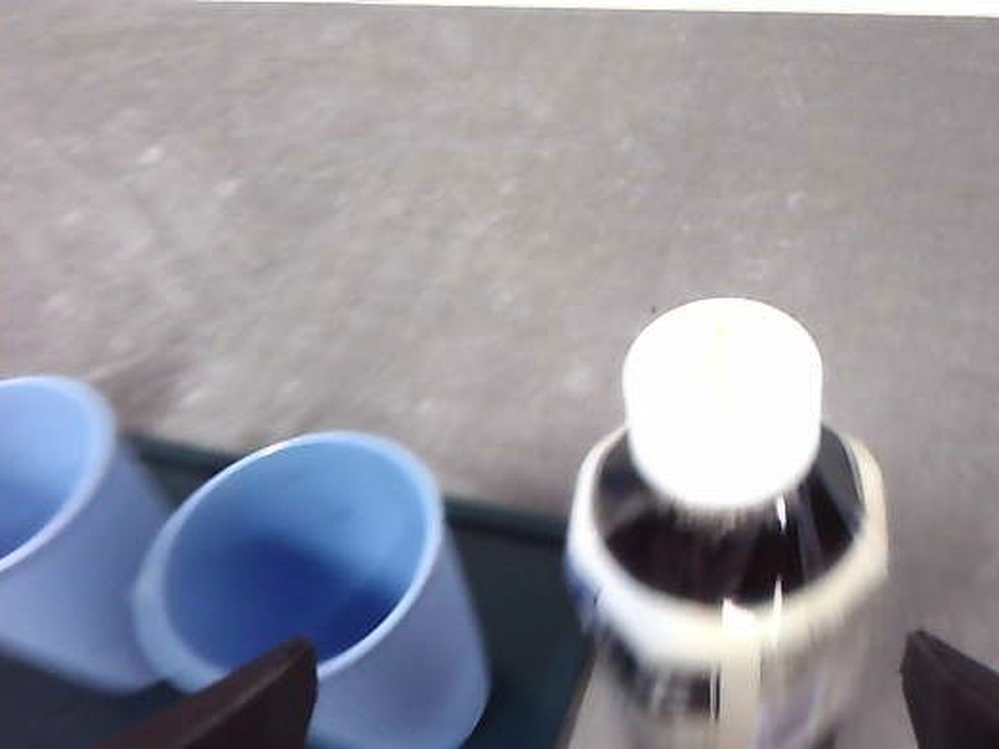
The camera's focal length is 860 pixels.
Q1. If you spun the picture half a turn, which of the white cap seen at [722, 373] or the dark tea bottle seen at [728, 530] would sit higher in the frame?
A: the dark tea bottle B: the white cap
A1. A

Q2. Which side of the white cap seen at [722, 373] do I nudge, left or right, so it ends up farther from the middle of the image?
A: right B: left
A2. B

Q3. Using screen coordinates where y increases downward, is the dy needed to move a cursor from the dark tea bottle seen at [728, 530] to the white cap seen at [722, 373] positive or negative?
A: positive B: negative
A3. B

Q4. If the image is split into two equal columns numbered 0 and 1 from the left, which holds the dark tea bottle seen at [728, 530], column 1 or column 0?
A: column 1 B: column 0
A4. A

